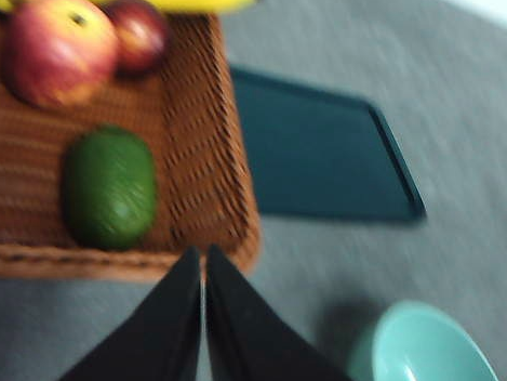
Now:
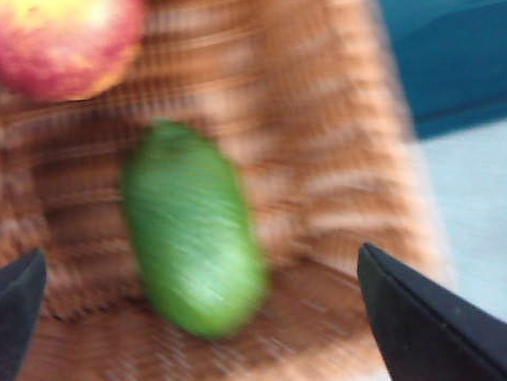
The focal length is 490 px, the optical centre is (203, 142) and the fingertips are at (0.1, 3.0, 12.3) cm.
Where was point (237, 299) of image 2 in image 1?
[137, 223]
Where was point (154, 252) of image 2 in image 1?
[86, 191]
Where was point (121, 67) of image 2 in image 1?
[93, 88]
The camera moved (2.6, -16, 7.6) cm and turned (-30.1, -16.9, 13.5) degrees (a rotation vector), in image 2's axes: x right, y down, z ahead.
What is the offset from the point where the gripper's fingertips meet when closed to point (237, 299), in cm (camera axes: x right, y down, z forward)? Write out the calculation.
Match in image 1: (137, 223)
Lens distortion: small
Without the rotation = (137, 223) rotated by (30.1, 16.9, -13.5) degrees = (275, -47)
Shift in y = -47 - 299 = -346 px
Pixels from centre = -47 - 142 = -189 px
Depth = (focal length * move down - pixels from centre * move ahead) / shift = (490 * (-16) - (-189) * 7.6) / (-346) = (-7840 - (-1436.4)) / (-346) = -6403.6 / (-346) = 18.5 cm
Right of the camera = (x - centre x) * depth / focal length = (237 - 203) * 18.5 / 490 = 1.3 cm
Down from the camera = (y - centre y) * depth / focal length = (299 - 142) * 18.5 / 490 = 5.9 cm
Offset = (right, down, depth) - fingertips = (1.3, 5.9, 18.5) - (0.1, 3.0, 12.3) = (1.2, 2.9, 6.2) cm
Between the fingers? no
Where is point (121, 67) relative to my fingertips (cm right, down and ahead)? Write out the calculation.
Match in image 1: (93, 88)
Lens distortion: small
Without the rotation = (93, 88) rotated by (30.1, 16.9, -13.5) degrees = (188, -194)
Shift in y = -194 - 67 = -261 px
Pixels from centre = -194 - 142 = -336 px
Depth = (focal length * move down - pixels from centre * move ahead) / shift = (490 * (-16) - (-336) * 7.6) / (-261) = (-7840 - (-2553.6)) / (-261) = -5286.4 / (-261) = 20.3 cm
Right of the camera = (x - centre x) * depth / focal length = (121 - 203) * 20.3 / 490 = -3.4 cm
Down from the camera = (y - centre y) * depth / focal length = (67 - 142) * 20.3 / 490 = -3.1 cm
Offset = (right, down, depth) - fingertips = (-3.4, -3.1, 20.3) - (0.1, 3.0, 12.3) = (-3.5, -6.1, 8.0) cm
Between the fingers? no
